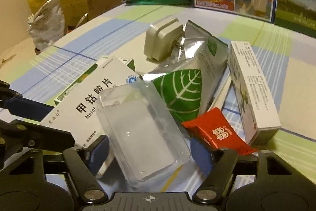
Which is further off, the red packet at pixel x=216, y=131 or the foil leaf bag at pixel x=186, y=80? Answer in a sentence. Comparing the red packet at pixel x=216, y=131 with the foil leaf bag at pixel x=186, y=80, the object at greater depth is the foil leaf bag.
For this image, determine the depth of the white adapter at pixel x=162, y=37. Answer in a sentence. The distance from the camera to the white adapter at pixel x=162, y=37 is 26.4 centimeters.
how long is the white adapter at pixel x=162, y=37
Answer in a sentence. The longest measurement of the white adapter at pixel x=162, y=37 is around 7.7 centimeters.
